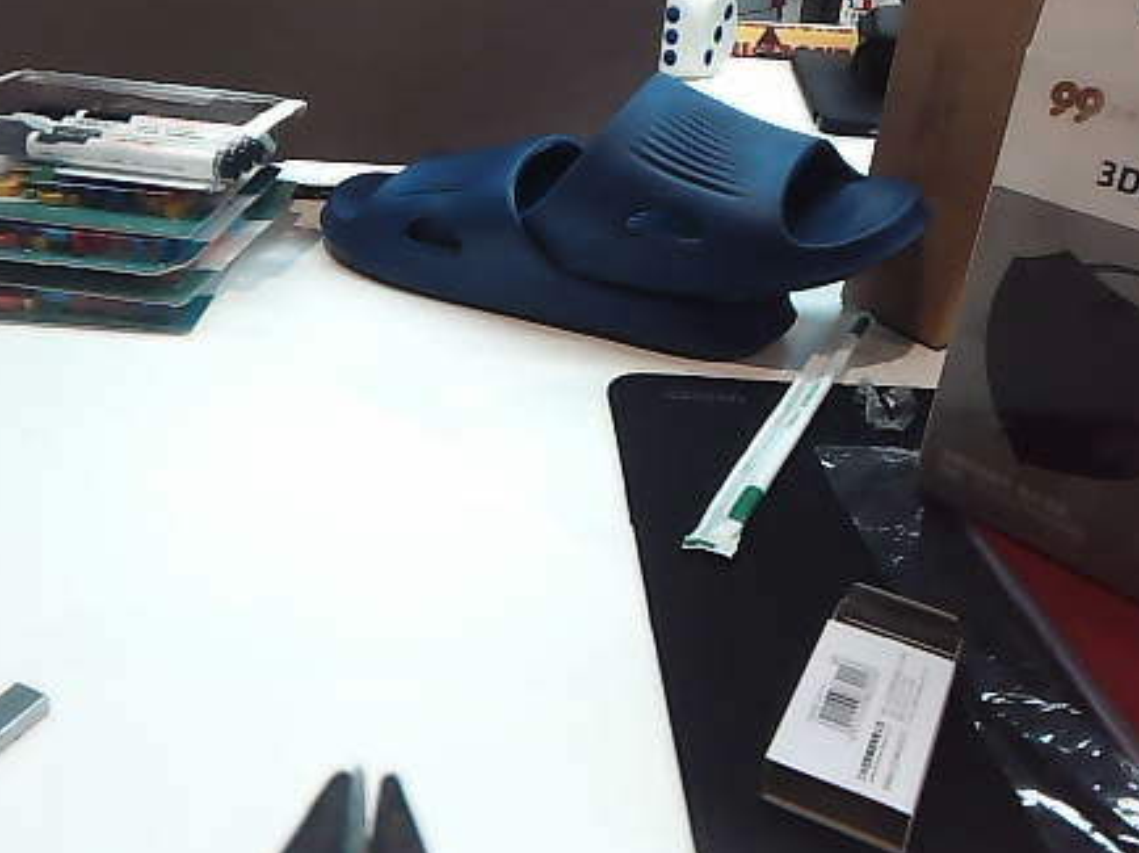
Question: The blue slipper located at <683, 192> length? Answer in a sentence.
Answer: It comes to about 13.8 cm.

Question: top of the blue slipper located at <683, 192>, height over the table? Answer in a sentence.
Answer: It reaches 10.6 cm.

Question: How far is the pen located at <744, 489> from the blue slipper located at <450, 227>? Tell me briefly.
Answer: Roughly 23.4 cm.

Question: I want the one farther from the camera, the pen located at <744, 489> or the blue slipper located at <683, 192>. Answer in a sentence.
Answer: The blue slipper is more distant.

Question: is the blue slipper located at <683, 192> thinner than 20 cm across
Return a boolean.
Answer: true

